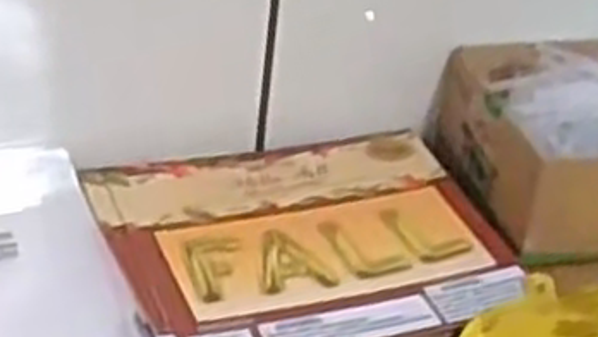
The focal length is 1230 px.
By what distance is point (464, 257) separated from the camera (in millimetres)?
665

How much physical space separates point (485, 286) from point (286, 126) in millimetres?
164

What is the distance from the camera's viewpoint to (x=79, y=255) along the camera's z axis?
0.618 m

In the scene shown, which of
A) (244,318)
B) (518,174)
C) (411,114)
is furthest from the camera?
(411,114)

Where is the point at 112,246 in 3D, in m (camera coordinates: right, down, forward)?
(-0.096, 0.040, 0.631)

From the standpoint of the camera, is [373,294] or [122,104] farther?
[122,104]

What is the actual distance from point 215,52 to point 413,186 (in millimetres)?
139

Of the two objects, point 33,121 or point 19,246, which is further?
point 33,121

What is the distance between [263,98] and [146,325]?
19.6cm

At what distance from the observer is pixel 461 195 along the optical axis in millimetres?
719

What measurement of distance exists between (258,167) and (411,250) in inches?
4.30

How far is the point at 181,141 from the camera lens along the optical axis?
72.8 cm

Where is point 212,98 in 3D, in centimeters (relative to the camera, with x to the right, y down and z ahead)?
(-5.1, -4.1, 72.0)

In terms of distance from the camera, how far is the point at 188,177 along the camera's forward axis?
70.5 centimetres

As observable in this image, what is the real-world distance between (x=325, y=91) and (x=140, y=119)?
11.1 centimetres

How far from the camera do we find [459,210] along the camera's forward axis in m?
0.707

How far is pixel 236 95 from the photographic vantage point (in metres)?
0.721

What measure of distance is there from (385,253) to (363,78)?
0.121 m

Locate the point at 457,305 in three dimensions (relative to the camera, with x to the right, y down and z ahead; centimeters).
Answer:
(8.1, 7.0, 63.5)

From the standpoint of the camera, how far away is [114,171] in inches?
27.65

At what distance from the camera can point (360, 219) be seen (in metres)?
0.686

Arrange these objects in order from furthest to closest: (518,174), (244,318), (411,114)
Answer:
(411,114), (518,174), (244,318)
